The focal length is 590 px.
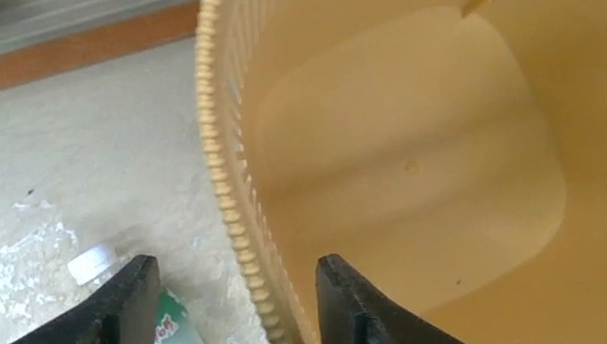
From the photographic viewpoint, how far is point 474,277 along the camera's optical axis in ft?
0.851

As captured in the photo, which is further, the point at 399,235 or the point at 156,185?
the point at 156,185

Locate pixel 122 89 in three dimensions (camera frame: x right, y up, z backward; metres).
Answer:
(-0.127, 0.057, -0.405)

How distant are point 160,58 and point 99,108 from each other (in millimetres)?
56

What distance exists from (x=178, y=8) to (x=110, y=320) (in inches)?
12.68

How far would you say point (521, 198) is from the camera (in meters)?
0.266

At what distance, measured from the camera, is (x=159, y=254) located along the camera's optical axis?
1.349 feet

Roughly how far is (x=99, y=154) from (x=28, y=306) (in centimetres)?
12.0

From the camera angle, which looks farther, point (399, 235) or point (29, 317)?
point (29, 317)

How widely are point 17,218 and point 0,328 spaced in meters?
0.080

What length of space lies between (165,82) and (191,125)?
0.114ft

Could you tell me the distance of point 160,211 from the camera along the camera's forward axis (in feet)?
1.348

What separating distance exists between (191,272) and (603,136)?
0.889 ft

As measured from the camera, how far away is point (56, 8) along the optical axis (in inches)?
15.35

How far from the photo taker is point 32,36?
1.265 feet

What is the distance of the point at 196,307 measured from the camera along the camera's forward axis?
416 millimetres

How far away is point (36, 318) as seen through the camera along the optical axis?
40.0 cm

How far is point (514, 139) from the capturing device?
267 millimetres

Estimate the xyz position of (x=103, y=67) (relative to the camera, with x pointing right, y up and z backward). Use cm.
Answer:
(-14.0, 7.2, -40.3)

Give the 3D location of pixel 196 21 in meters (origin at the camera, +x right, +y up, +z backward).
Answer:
(-0.071, 0.098, -0.386)
